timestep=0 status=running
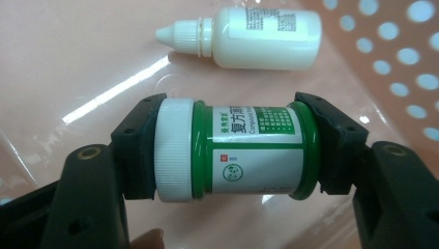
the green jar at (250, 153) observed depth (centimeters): 6.9
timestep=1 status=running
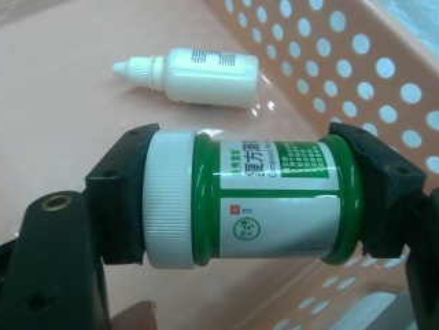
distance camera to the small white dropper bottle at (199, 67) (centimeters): 16.3
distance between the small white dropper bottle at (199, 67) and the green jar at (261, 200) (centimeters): 11.3
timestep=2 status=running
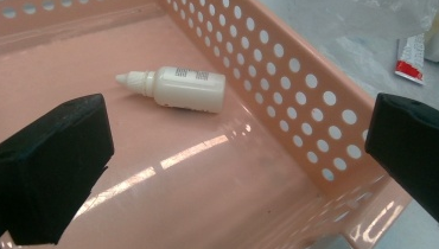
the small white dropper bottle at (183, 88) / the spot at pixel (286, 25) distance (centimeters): 8.3
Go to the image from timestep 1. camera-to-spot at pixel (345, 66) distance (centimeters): 13.9
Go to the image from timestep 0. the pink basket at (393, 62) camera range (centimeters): 11.1
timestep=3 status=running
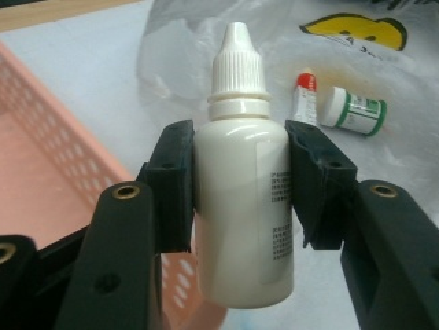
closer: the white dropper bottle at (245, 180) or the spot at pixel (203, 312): white dropper bottle at (245, 180)
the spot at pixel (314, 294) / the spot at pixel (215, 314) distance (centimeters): 12.0
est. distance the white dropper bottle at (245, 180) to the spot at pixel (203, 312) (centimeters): 6.2
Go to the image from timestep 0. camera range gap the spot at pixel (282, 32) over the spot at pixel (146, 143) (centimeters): 4.5
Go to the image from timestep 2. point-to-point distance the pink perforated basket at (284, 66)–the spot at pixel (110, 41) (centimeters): 17.2
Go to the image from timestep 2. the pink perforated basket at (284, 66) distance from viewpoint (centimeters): 16.4
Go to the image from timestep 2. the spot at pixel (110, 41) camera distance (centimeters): 24.5
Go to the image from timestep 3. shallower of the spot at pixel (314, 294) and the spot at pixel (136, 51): spot at pixel (314, 294)
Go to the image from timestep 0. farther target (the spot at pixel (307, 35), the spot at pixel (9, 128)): spot at pixel (9, 128)
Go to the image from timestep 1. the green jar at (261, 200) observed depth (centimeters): 7.0
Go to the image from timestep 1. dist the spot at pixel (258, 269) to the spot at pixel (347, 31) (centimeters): 12.3
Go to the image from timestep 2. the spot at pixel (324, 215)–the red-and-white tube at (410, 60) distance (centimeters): 23.1
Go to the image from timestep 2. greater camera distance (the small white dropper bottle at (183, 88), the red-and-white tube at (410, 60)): red-and-white tube
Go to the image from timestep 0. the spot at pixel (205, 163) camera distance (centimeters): 7.0
